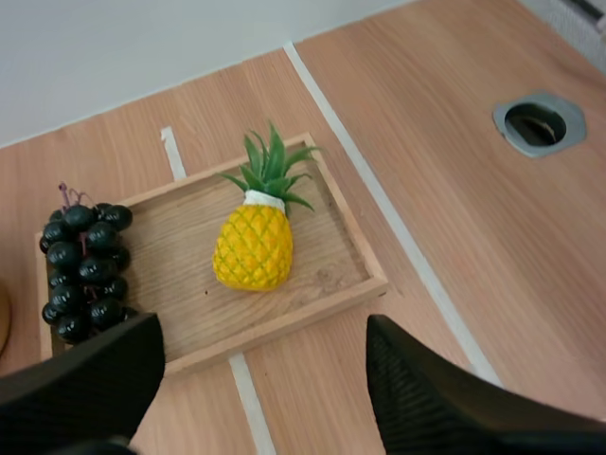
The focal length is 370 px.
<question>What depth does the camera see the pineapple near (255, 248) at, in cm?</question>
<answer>Depth: 25.2 cm.</answer>
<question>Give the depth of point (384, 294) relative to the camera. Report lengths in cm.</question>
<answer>29.5 cm or so.</answer>
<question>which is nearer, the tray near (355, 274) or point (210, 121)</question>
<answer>It's the tray near (355, 274).</answer>
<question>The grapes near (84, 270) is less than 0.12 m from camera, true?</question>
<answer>nope</answer>
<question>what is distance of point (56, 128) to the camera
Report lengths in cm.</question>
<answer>About 41.1 cm.</answer>
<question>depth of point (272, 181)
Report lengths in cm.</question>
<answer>Point (272, 181) sits about 27.8 cm away.</answer>
